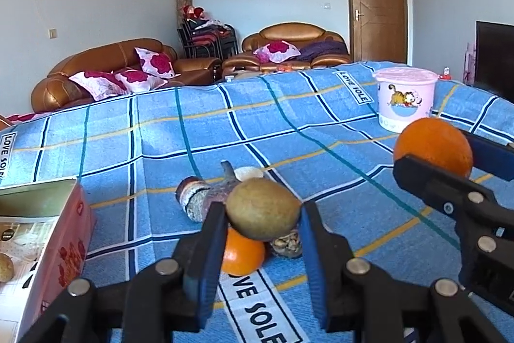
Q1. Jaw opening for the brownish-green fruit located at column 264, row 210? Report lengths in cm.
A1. 2.7cm

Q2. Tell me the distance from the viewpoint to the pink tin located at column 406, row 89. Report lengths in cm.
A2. 37.7cm

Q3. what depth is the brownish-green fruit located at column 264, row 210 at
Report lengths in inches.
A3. 4.3in

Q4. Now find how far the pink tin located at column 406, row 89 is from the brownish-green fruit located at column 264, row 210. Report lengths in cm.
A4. 34.8cm

